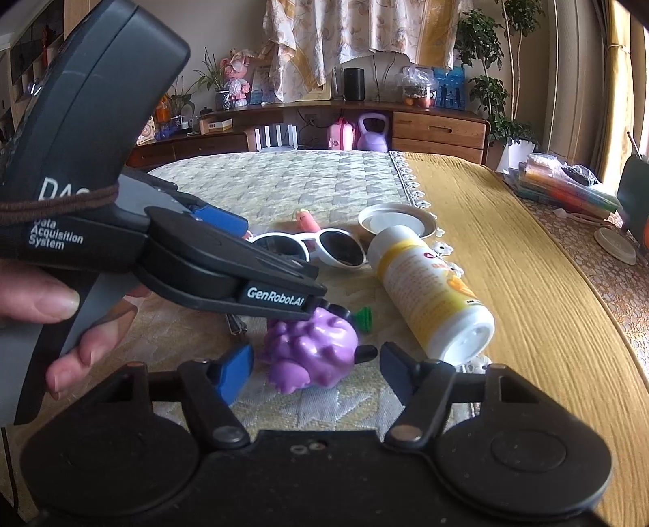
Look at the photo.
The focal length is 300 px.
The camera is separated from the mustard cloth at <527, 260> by 256 mm.
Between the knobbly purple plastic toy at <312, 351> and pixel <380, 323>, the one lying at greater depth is pixel <380, 323>.
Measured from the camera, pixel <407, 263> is 187 mm away.
